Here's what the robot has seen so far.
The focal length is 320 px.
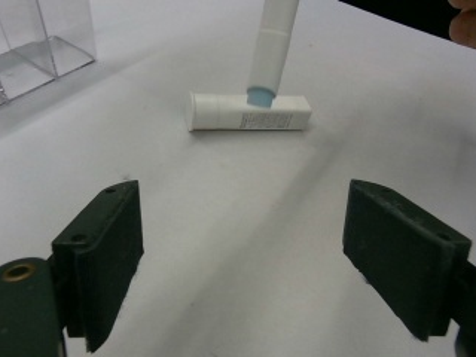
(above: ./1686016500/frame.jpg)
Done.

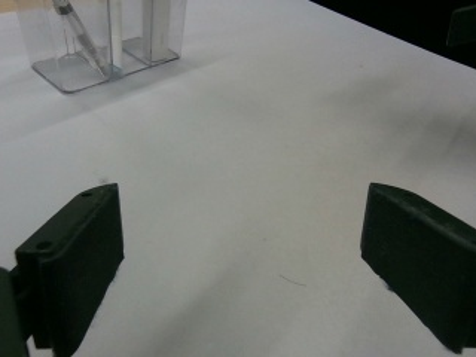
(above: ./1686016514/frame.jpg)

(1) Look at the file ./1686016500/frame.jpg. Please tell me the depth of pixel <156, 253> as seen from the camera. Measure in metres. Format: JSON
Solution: {"estimate_m": 0.165}
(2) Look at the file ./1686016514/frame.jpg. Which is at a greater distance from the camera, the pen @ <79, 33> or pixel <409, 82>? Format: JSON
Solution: {"estimate": "pixel <409, 82>"}
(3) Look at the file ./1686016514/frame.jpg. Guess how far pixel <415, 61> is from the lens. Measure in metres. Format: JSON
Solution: {"estimate_m": 0.450}
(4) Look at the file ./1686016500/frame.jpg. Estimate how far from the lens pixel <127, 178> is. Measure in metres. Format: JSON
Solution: {"estimate_m": 0.193}
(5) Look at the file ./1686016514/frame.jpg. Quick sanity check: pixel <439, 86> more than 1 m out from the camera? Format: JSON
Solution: {"estimate": false}
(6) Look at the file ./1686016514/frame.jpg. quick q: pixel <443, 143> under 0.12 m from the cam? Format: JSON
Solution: {"estimate": false}
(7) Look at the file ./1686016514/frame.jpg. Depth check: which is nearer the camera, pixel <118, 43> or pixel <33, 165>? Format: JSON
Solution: {"estimate": "pixel <33, 165>"}
